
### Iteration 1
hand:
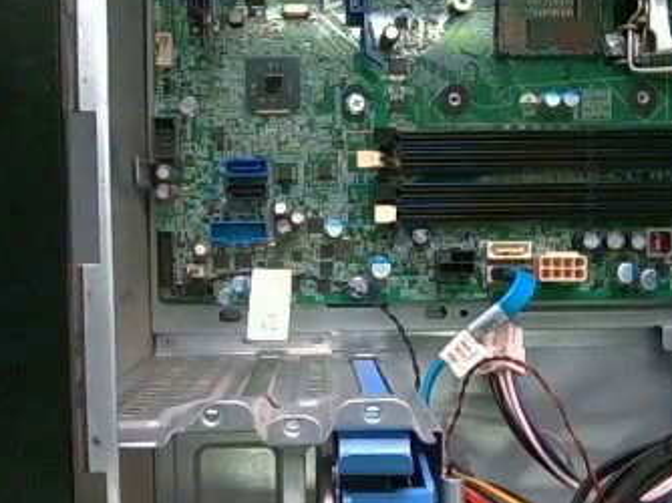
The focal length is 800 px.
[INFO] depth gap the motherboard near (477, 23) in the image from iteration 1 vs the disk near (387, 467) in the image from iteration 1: 5.7 inches
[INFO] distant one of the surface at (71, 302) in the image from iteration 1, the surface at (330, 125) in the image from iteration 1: the surface at (330, 125) in the image from iteration 1

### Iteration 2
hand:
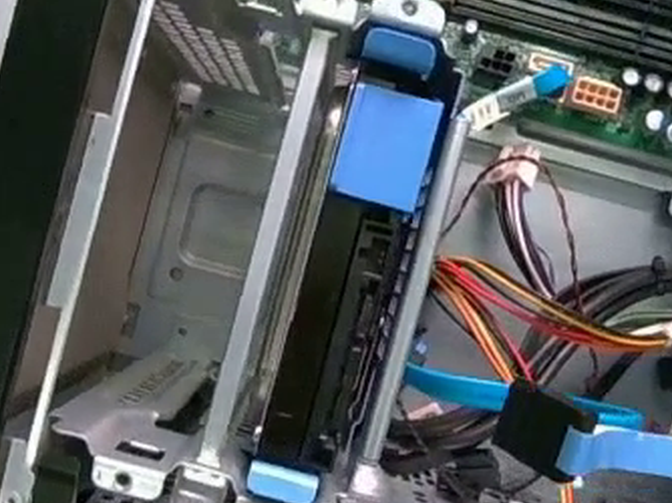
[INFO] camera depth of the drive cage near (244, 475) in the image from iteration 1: 13.0 inches

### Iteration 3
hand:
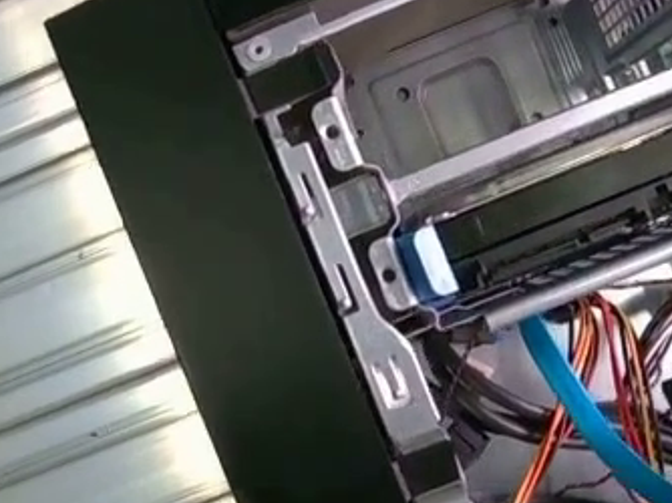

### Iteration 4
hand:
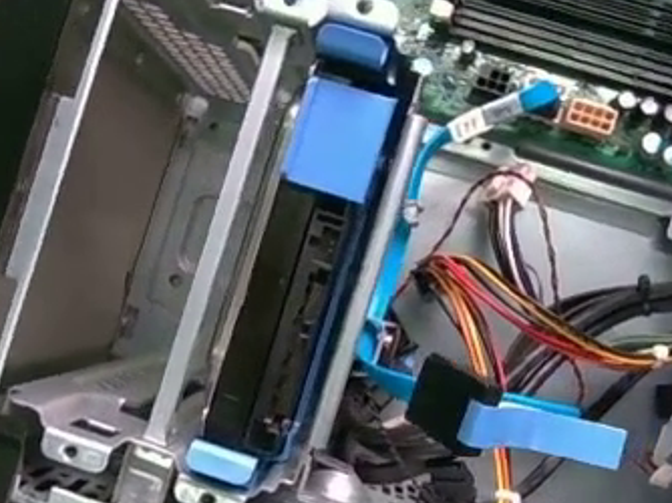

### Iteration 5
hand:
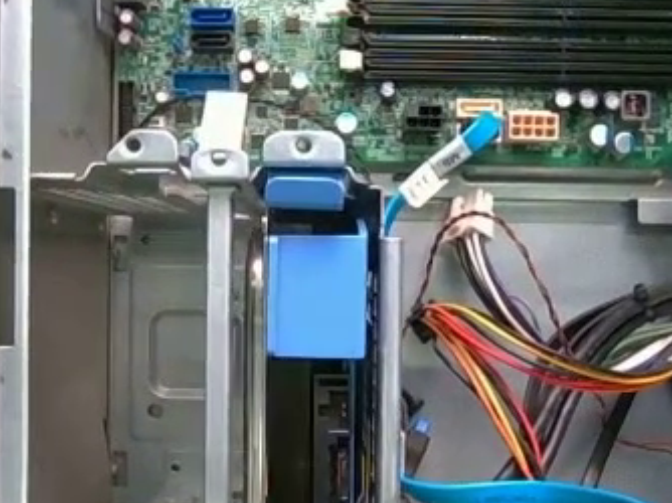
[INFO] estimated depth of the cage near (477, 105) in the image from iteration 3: 13.4 inches
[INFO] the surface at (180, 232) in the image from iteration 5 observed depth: 12.7 inches
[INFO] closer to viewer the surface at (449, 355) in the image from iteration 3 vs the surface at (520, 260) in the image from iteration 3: the surface at (520, 260) in the image from iteration 3
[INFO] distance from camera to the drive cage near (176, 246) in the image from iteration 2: 13.3 inches
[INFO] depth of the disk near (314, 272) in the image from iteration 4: 7.7 inches
